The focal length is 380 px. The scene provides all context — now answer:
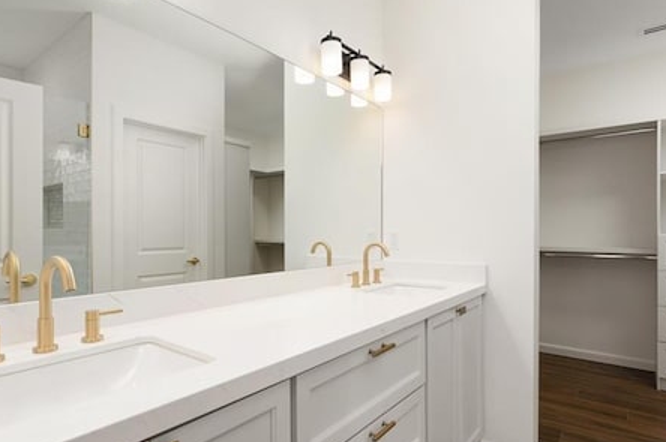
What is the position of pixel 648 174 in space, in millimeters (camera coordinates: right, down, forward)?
(2625, -381, 3253)

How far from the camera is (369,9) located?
7.85ft

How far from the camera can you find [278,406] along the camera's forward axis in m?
0.83

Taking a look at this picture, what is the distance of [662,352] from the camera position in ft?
9.29

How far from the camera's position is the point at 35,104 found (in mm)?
1021

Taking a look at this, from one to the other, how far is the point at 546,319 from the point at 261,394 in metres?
3.67

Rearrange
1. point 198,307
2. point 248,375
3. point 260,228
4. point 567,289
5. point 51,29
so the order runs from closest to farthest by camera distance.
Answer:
point 248,375
point 51,29
point 198,307
point 260,228
point 567,289

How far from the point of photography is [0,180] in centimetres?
96

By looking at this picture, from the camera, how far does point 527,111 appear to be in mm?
1924

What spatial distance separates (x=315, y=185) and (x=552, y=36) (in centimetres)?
239

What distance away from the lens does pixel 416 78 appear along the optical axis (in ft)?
7.61

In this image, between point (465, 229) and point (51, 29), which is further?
point (465, 229)

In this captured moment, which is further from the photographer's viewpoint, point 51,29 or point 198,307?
point 198,307

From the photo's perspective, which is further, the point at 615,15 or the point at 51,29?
the point at 615,15

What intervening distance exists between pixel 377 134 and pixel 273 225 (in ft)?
3.49

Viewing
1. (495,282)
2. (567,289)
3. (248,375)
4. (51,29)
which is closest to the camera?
(248,375)

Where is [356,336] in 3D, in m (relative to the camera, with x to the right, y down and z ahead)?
(0.06, 0.32, 1.05)

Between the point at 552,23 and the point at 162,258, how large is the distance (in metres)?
3.11

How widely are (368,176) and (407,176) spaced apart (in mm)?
237

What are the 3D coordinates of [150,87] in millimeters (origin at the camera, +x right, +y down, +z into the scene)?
(-616, -448, 1297)

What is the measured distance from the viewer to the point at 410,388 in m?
1.33

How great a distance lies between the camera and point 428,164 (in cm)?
226

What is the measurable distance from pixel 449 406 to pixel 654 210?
2800 millimetres
